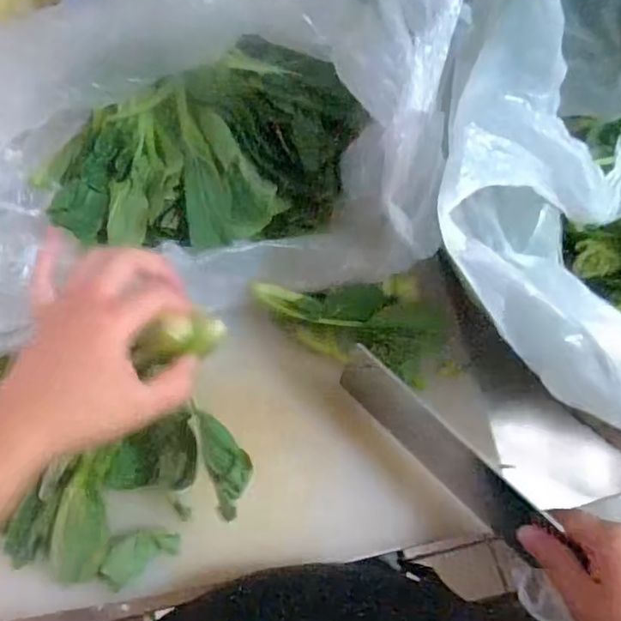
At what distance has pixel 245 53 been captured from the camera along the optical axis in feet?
1.729

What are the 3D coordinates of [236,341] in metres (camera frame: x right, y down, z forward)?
(-0.061, 0.025, 0.480)

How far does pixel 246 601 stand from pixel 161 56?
0.379 m

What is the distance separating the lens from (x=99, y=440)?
1.078 feet

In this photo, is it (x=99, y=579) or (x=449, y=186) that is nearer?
(x=449, y=186)

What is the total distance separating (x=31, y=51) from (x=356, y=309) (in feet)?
0.976

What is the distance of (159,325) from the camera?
340 millimetres

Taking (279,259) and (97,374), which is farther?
(279,259)

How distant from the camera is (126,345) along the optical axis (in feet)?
1.105

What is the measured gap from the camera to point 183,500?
1.507ft

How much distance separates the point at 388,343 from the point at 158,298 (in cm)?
20.6

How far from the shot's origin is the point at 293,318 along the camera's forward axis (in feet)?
1.587

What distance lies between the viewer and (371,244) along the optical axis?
464 mm

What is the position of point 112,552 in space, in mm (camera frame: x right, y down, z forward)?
(-148, 180, 435)

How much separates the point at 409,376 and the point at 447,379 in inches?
1.35

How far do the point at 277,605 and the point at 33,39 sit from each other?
1.372ft

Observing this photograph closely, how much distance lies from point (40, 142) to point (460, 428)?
43.5 cm

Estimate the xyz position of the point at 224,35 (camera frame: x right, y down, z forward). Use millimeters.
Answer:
(-57, -182, 382)

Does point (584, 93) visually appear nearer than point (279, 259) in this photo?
Yes

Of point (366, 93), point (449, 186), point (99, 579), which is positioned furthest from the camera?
point (99, 579)

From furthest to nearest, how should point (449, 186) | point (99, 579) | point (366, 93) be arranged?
point (99, 579), point (366, 93), point (449, 186)

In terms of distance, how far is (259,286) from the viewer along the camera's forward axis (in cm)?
47.4

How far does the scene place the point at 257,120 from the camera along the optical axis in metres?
0.495
